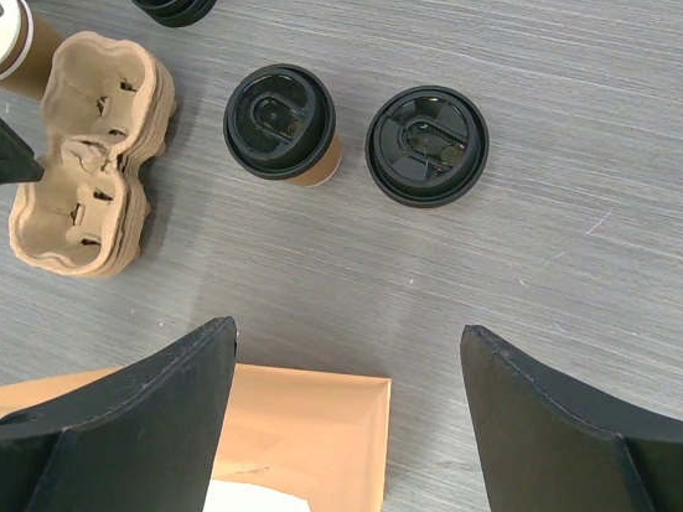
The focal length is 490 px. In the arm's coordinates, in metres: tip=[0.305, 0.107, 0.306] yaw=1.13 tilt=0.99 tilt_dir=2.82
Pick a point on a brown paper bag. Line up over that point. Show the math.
Brown paper bag: pixel (272, 451)
Where the gripper would land: (412, 329)
Gap right in the image ~ -0.045 m
Gap up in the image ~ -0.052 m
Image right, in the arm's axes = (cos(yaw), sin(yaw)) = (cos(1.13), sin(1.13)) = (0.427, 0.904)
Image up, in the arm's axes = (-sin(yaw), cos(yaw)) = (-0.904, 0.427)
Move = gap right * image right + gap up * image up = -0.045 * (0.427, 0.904) + (-0.052) * (-0.904, 0.427) = (0.028, -0.063) m
Target = tip + move = (0.305, 0.107) + (0.028, -0.063) = (0.333, 0.044) m
Distance to move = sqrt(0.028**2 + (-0.063)**2) = 0.069 m
Lined up before moving (within 0.02 m)? 0.069 >= 0.02, so no
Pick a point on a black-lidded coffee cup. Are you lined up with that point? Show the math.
Black-lidded coffee cup: pixel (425, 151)
Where the gripper would land: (412, 329)
Gap right in the image ~ 0.017 m
Gap up in the image ~ 0.125 m
Image right, in the arm's axes = (cos(yaw), sin(yaw)) = (cos(1.13), sin(1.13)) = (0.427, 0.904)
Image up, in the arm's axes = (-sin(yaw), cos(yaw)) = (-0.904, 0.427)
Move = gap right * image right + gap up * image up = 0.017 * (0.427, 0.904) + 0.125 * (-0.904, 0.427) = (-0.106, 0.069) m
Target = tip + move = (0.305, 0.107) + (-0.106, 0.069) = (0.199, 0.176) m
Distance to move = sqrt((-0.106)**2 + 0.069**2) = 0.126 m
Lined up (within 0.02 m)? 0.126 >= 0.02, so no
